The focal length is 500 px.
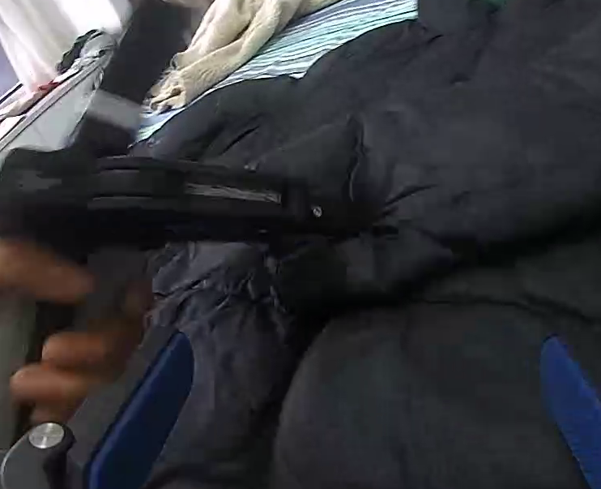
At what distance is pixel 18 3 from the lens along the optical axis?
6.987 feet

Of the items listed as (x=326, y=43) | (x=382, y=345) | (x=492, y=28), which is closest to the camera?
(x=382, y=345)

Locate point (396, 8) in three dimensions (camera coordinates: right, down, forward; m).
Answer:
(0.140, -0.355, 0.680)

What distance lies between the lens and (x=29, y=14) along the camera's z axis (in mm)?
2172

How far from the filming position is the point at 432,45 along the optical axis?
0.46 metres

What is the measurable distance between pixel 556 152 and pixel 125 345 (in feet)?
0.62

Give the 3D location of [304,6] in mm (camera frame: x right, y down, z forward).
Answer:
(0, -466, 901)

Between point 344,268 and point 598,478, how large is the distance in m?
0.14

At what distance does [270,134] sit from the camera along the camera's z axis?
456mm

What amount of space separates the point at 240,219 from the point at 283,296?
0.06 metres

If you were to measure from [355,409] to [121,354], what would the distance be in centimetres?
8.9

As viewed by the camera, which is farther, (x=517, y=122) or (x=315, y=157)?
(x=315, y=157)

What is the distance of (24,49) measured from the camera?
7.376ft

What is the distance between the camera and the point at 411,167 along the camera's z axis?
21.6 centimetres

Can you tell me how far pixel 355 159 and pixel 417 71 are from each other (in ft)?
0.71

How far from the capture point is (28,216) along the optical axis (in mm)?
140

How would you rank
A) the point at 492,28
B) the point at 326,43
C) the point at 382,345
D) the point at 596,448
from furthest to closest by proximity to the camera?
the point at 326,43 > the point at 492,28 > the point at 382,345 > the point at 596,448

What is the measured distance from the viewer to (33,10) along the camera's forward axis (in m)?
2.18

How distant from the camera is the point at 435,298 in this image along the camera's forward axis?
189 mm

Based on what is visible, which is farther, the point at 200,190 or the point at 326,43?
the point at 326,43

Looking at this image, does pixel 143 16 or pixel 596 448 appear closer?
pixel 596 448

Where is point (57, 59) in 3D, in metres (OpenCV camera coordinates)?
(-1.321, -0.928, 2.287)

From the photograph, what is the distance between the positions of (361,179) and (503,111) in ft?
0.26
